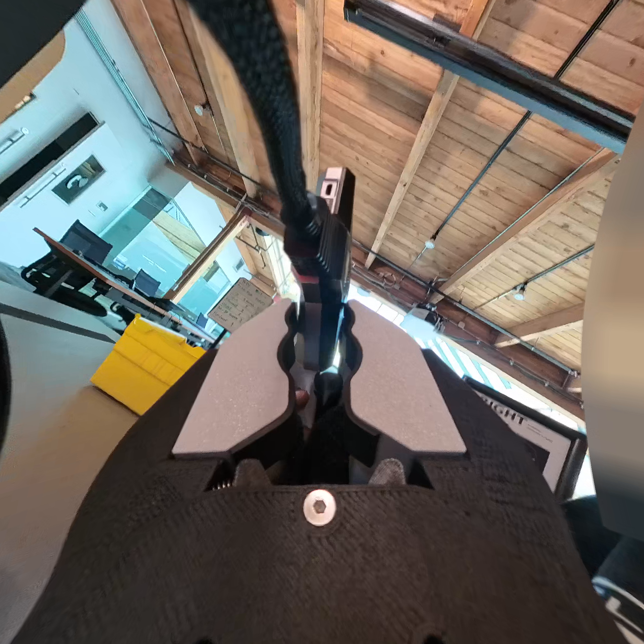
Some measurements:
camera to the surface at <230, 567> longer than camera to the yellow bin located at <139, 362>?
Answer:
no
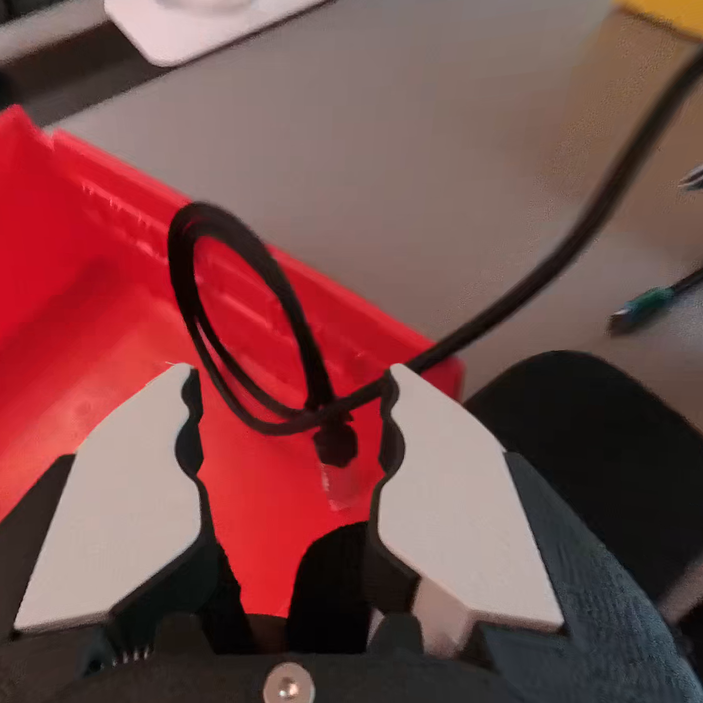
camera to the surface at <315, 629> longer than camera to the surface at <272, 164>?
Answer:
no
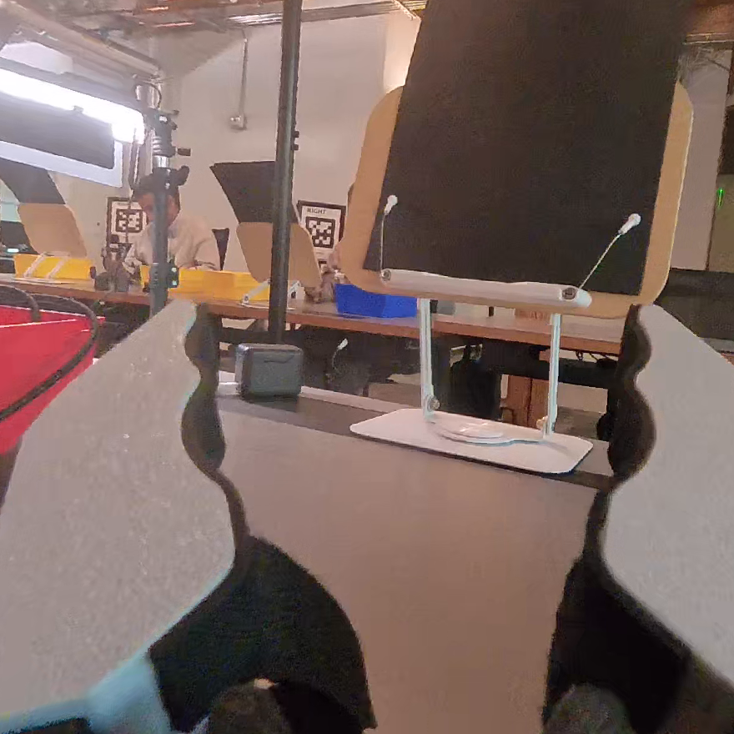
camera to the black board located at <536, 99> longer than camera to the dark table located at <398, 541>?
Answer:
yes
